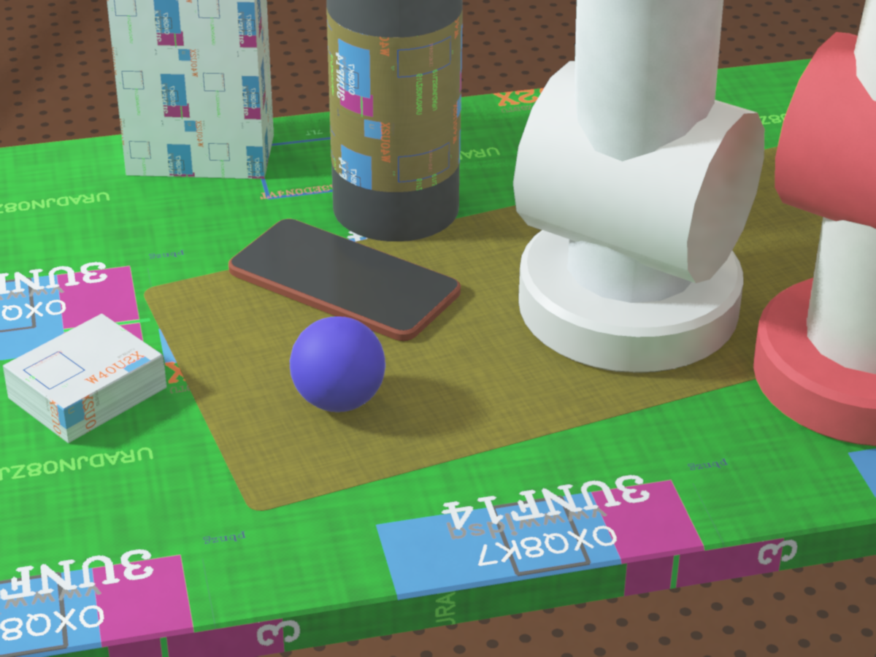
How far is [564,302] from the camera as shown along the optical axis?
1152mm

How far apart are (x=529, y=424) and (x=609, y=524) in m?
0.096

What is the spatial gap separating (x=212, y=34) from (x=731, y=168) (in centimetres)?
37.5

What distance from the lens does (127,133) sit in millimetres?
1310

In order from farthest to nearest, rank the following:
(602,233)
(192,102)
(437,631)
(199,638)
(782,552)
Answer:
1. (437,631)
2. (192,102)
3. (602,233)
4. (782,552)
5. (199,638)

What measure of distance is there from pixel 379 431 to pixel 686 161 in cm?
23.9

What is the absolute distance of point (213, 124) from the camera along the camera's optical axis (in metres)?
1.303

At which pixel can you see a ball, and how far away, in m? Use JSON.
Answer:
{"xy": [337, 364], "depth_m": 1.083}

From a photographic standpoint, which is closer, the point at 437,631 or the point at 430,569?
the point at 430,569

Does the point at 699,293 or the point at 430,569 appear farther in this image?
the point at 699,293

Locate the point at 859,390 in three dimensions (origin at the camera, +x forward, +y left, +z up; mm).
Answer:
(1085, -245, -36)

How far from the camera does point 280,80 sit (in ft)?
10.983

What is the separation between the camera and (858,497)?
1.064m

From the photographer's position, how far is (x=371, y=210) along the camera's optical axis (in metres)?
1.255

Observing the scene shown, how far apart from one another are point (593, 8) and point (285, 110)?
7.397ft

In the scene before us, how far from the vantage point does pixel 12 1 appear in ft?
11.760

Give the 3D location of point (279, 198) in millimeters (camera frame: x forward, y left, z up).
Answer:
(1309, 111, 91)

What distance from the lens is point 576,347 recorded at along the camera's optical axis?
115.0 centimetres
